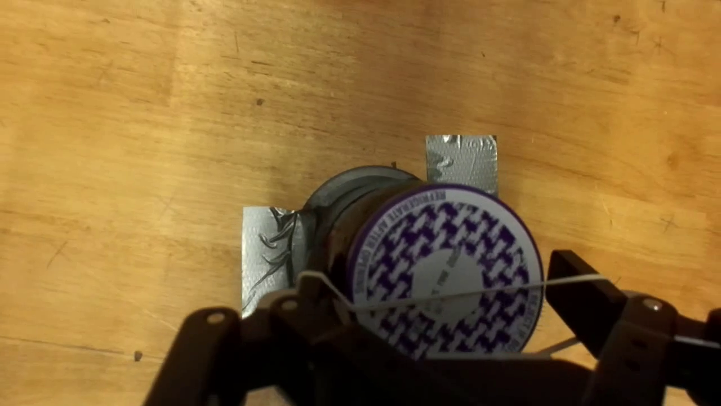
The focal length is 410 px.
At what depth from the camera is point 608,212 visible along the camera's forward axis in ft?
0.927

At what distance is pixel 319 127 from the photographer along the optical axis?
26.1 centimetres

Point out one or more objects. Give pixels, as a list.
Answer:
- thin pale rubber band (507, 287)

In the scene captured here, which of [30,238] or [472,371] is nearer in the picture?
[472,371]

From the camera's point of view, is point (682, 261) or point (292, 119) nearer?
point (292, 119)

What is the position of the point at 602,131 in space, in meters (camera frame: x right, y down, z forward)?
(0.164, -0.051, 0.282)

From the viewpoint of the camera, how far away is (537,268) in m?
0.141

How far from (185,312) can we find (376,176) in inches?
5.66

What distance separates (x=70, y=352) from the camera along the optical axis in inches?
9.62

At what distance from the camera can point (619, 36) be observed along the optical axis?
283 millimetres

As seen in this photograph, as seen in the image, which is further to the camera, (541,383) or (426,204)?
(426,204)

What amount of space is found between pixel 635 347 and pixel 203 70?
0.829ft

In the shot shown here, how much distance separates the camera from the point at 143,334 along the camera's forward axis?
0.249m

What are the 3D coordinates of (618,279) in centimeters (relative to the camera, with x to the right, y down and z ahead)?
(17.5, 5.1, 28.3)

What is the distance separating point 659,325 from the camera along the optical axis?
0.105 metres

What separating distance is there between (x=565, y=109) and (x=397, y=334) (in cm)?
22.1

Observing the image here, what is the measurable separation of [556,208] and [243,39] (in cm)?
23.1

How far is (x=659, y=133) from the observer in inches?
11.28
